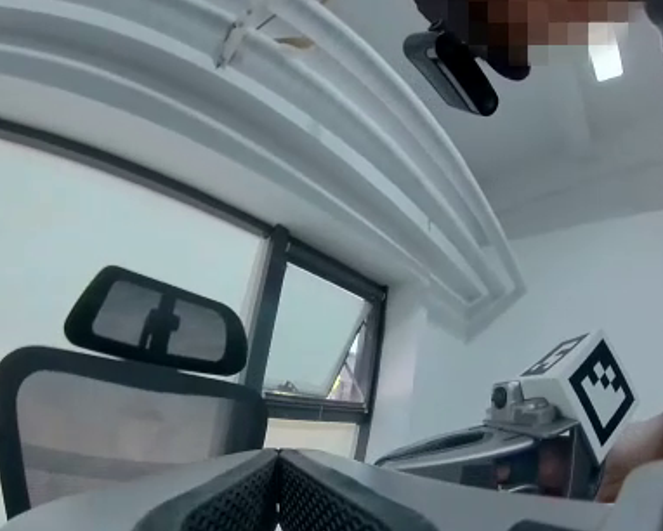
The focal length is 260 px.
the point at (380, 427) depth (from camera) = 147 centimeters
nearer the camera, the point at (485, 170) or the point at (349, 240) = the point at (349, 240)
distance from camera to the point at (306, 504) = 7 centimeters
